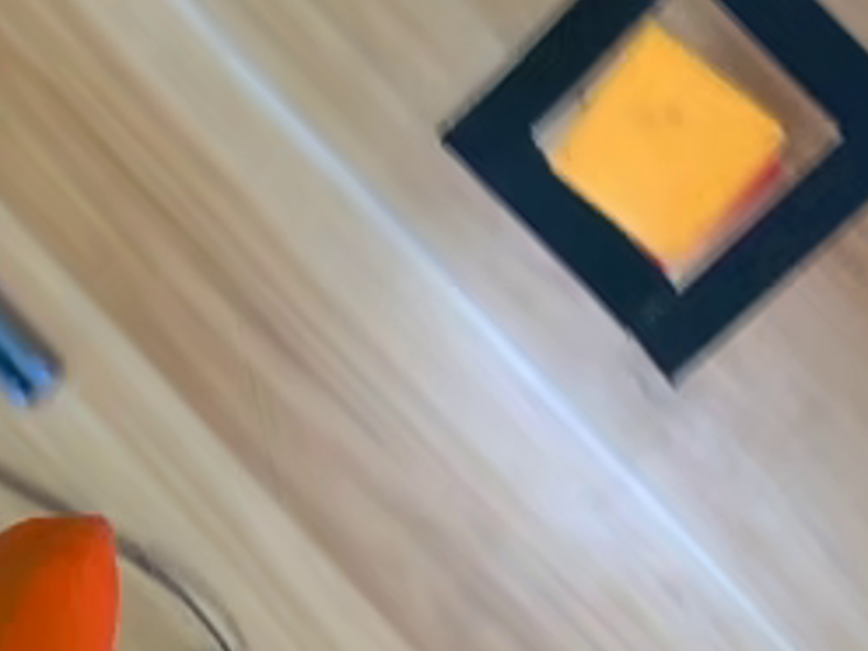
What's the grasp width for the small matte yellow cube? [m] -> 0.045m
